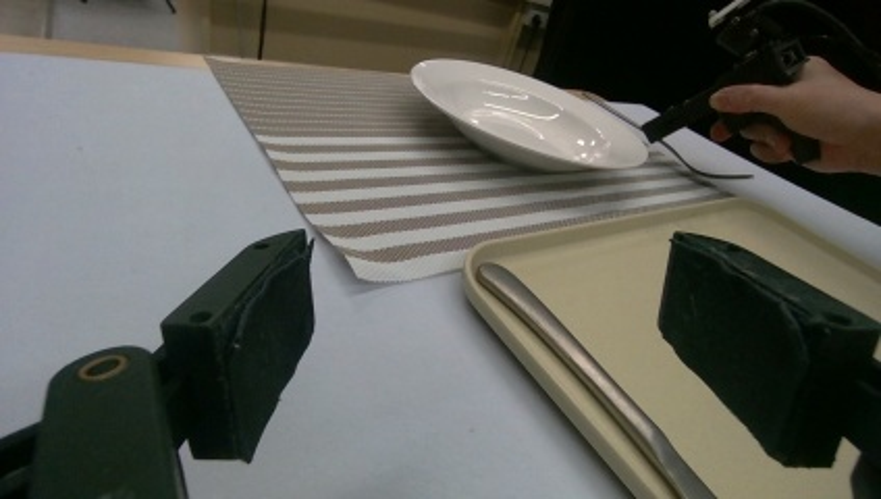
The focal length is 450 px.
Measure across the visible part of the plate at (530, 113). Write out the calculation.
Real span ≈ 19.6 cm
Opposite edges: (412, 83), (644, 160)
Apparent span = √((644 - 412)² + (160 - 83)²) = 244 px
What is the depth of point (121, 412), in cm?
5.3
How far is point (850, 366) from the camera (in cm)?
6.5
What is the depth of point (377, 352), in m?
0.179
